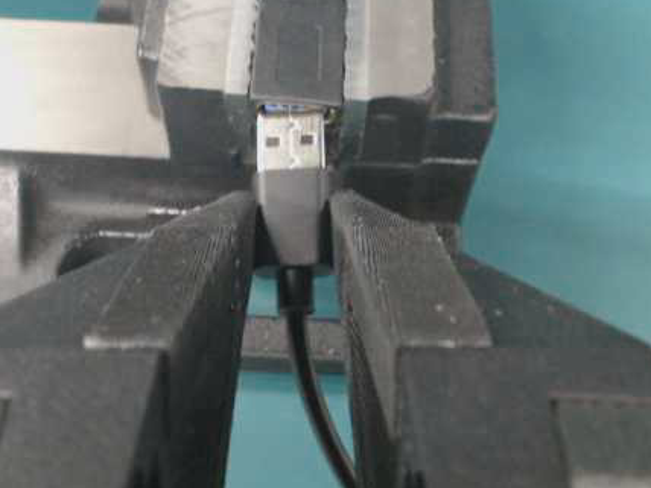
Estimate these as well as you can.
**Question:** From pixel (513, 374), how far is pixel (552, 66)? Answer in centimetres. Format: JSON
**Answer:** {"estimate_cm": 19.8}

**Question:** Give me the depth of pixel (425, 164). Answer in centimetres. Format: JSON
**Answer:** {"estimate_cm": 20.7}

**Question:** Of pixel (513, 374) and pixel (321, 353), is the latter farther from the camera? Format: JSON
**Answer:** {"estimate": true}

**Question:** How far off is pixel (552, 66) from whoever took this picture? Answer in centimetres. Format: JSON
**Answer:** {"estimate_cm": 27.1}

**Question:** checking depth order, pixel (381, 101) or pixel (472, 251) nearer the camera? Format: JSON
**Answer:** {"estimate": "pixel (381, 101)"}

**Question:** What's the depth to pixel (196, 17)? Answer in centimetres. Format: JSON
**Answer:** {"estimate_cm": 19.1}

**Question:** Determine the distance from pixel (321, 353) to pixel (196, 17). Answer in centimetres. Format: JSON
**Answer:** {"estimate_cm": 7.5}

